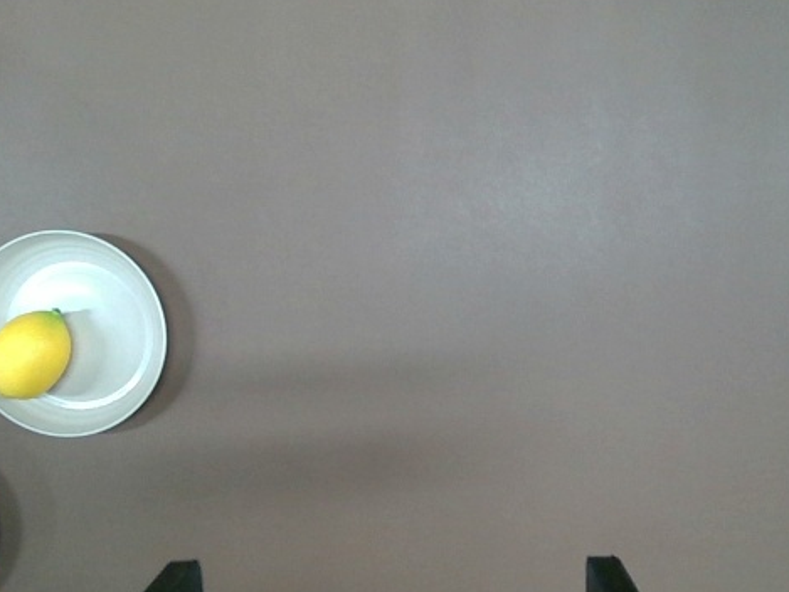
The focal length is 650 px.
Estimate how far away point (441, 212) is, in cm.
62.0
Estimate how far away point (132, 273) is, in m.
0.617
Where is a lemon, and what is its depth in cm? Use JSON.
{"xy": [26, 357], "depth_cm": 55.8}
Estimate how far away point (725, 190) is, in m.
0.616
